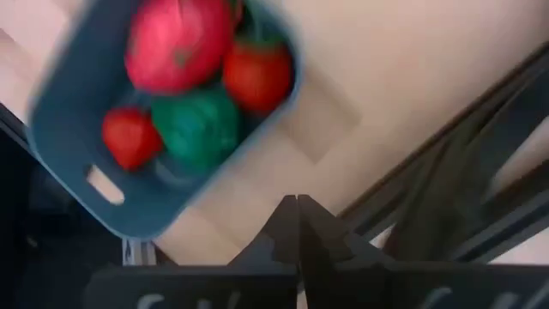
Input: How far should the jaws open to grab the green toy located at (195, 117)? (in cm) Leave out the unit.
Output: 4.7
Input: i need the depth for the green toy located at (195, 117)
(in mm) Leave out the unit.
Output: 161
